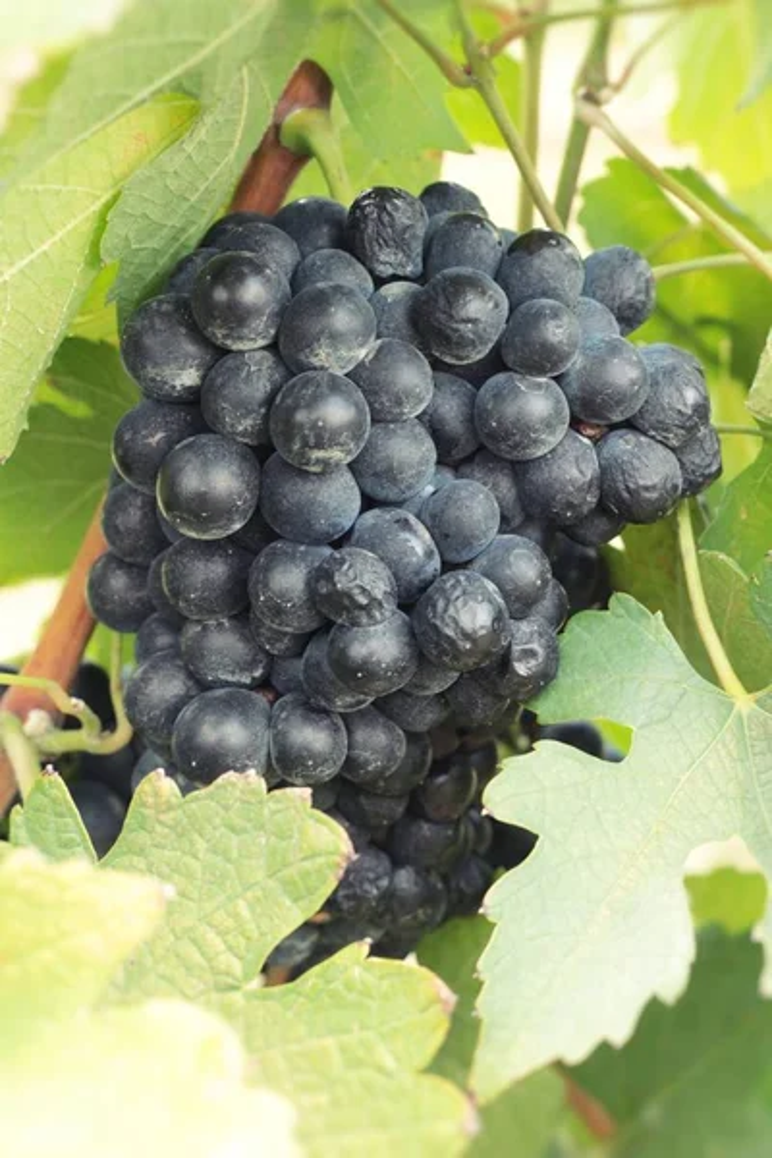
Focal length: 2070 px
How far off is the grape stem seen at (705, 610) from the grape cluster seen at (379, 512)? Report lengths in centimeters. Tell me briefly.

Close to 6.1 centimetres.

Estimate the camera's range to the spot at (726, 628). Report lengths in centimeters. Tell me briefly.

Maybe 34.6 centimetres.

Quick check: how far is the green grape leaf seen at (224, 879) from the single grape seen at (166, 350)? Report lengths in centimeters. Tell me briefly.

Just about 8.1 centimetres.

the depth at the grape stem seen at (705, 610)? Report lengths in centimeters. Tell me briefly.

33.9 centimetres.

